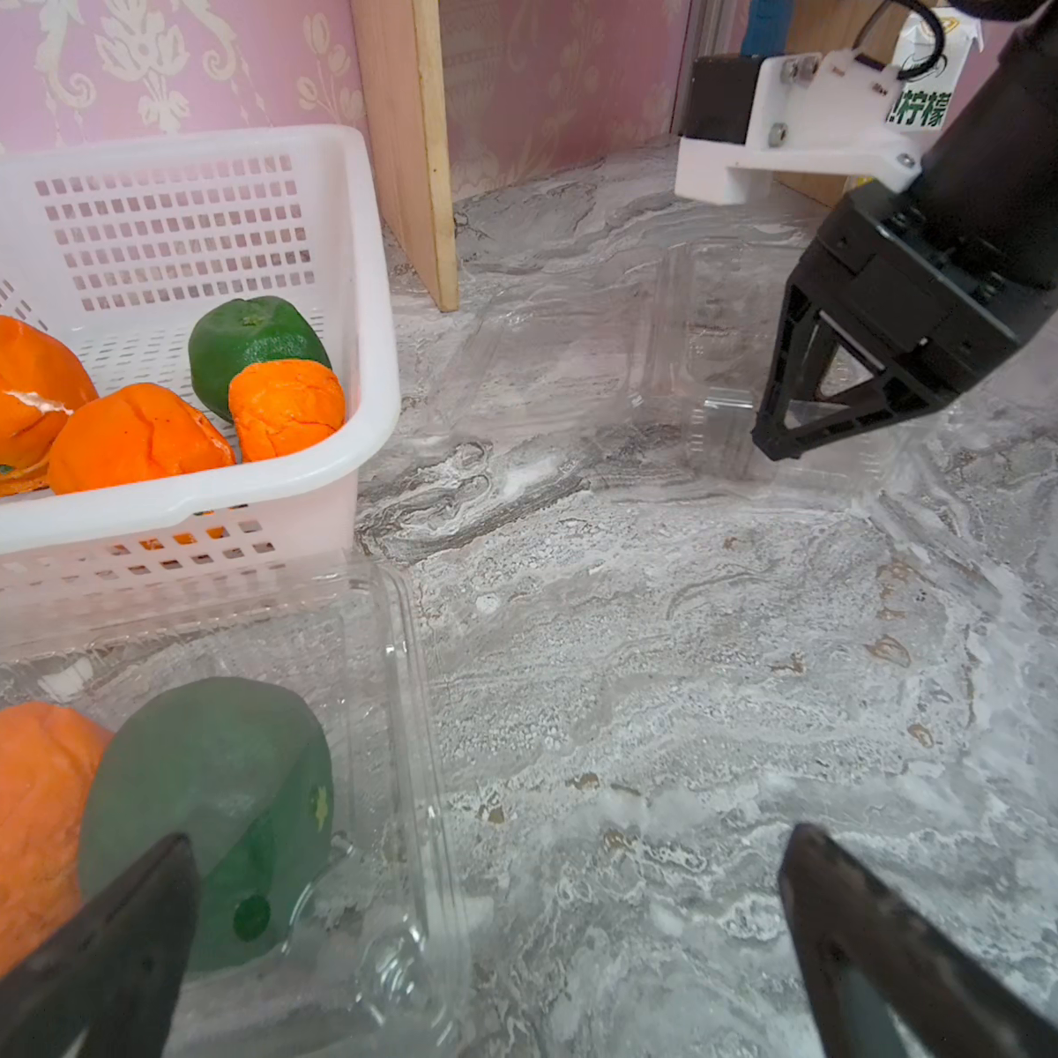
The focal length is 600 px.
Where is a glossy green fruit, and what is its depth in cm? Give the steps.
Position in the image: (219, 765)
Edges: (104, 754), (319, 873)
Apparent size = √((319 - 104)² + (873 - 754)²) = 246 px
Actual size ≈ 6.6 cm
Depth = focal length · actual size / apparent size = 600 · 6.6 / 246 = 16.1 cm
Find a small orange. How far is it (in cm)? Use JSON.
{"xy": [1, 391], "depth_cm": 27.3}
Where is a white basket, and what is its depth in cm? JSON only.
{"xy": [107, 240], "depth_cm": 40.7}
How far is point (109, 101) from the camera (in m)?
0.42
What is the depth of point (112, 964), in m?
0.07
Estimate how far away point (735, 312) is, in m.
0.43
